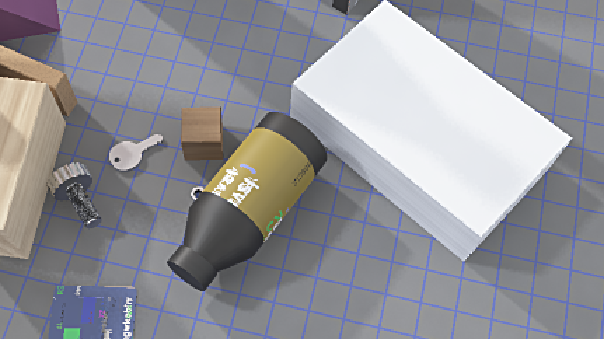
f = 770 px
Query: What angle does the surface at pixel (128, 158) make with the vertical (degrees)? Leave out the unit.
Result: 89
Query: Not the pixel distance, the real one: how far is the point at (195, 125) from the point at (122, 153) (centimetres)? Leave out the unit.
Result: 6
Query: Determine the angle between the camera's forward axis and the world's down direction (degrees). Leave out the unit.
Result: 26
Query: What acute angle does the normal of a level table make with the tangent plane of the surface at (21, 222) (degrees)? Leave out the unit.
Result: 0
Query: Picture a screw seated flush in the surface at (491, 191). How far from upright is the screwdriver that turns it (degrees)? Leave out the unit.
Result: 0
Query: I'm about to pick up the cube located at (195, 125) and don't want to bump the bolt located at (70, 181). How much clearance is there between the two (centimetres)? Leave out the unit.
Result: 6
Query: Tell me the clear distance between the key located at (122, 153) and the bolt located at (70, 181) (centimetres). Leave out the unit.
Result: 2
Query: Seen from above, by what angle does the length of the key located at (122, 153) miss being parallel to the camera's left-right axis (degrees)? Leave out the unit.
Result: 33
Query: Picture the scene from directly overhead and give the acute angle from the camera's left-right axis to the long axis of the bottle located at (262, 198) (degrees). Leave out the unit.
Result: 55
